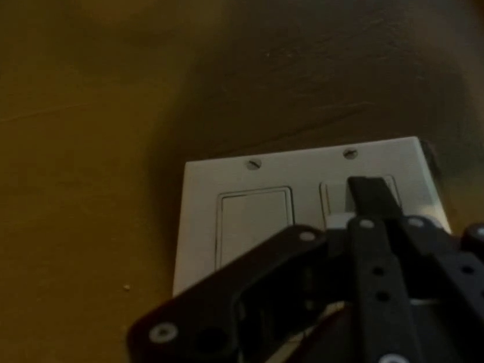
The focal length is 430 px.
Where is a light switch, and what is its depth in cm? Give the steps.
Location: (255, 215)
Endpoints: (218, 230), (292, 222)
Apparent span = sqrt((292 - 218)^2 + (230 - 222)^2) = 74 px
Physical span ≈ 3.2 cm
Distance = focal length * physical span / apparent span = 430 * 3.2 / 74 = 18.6 cm
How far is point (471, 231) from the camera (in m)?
0.122
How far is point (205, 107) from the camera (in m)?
0.241
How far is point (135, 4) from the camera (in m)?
0.320
